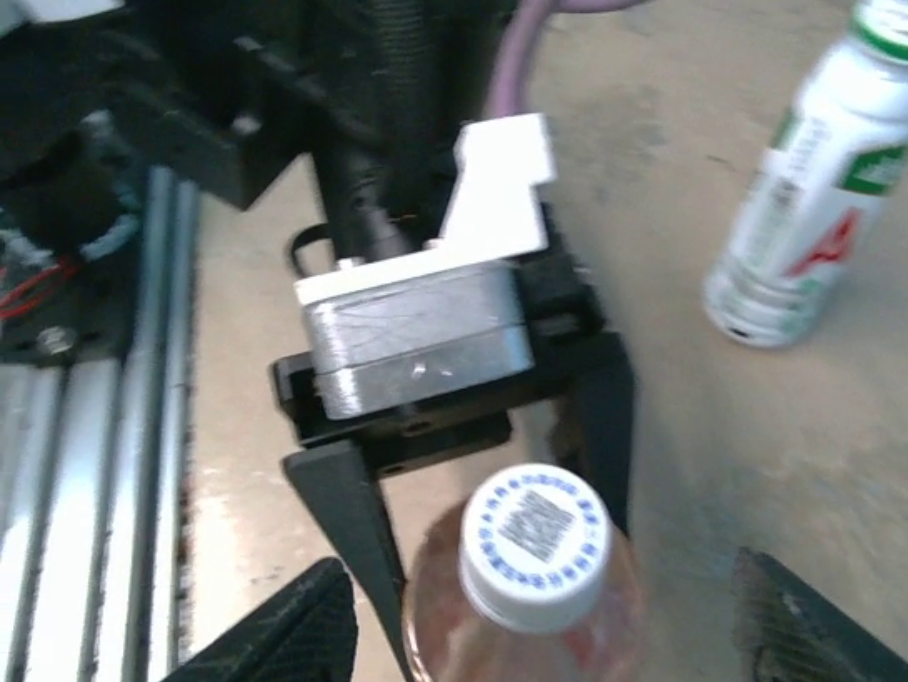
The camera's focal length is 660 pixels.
Query: If a cord tied at the lens exactly reached the white bottle at (853, 127), would it be too short for the white cap at (535, 544)?
Result: no
Query: Cutting a taut straight cable from the camera to each object, which object, the white bottle at (853, 127) or the white cap at (535, 544), gets the longer cable?
Result: the white bottle
Query: If I tell you to grab whichever is farther right in the image, which do you take, the white cap at (535, 544) or the white bottle at (853, 127)?
Result: the white bottle
Query: If the white bottle at (853, 127) is nudged a bit to the left in the camera view, does the horizontal gap between it and the white cap at (535, 544) shrink?
Result: yes
Query: With a dark bar growing down from the image's top, would the white cap at (535, 544) stay uncovered longer than the white bottle at (853, 127)?
Result: yes
